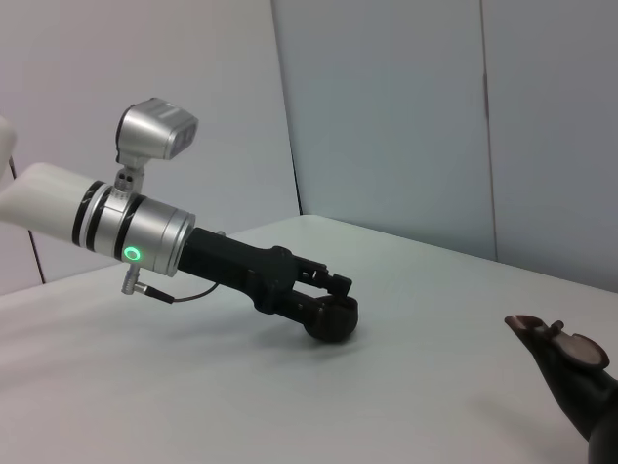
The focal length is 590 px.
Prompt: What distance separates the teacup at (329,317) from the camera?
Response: 49.1 cm.

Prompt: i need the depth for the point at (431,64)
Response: 68.0 cm.

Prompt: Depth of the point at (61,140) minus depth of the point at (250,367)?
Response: 29.3 cm.

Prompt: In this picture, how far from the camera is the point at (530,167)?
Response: 60.7 cm.

